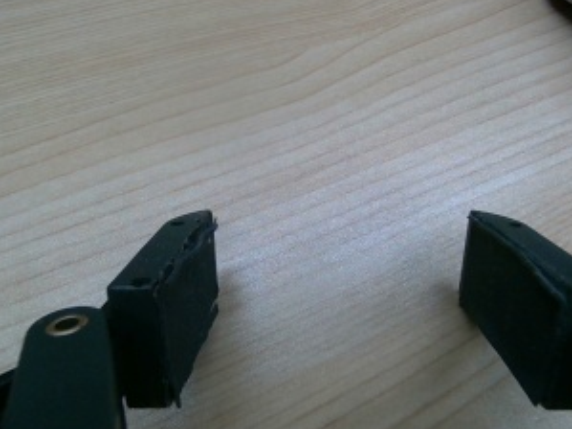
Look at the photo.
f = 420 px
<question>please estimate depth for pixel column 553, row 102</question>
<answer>approx. 14 cm</answer>
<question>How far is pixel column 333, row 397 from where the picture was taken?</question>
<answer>approx. 9 cm</answer>
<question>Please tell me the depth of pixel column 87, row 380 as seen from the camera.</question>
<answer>approx. 5 cm</answer>
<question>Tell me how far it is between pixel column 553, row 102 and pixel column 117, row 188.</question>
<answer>approx. 14 cm</answer>
